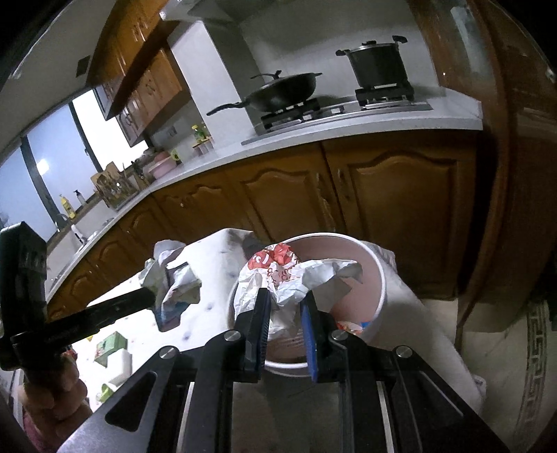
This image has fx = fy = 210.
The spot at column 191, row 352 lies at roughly 7 centimetres from the camera.
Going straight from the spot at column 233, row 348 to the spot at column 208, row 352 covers 1 centimetre.
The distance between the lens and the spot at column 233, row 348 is 7 centimetres.
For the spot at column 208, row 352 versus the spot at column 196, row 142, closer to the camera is the spot at column 208, row 352.
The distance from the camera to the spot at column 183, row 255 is 48 centimetres.
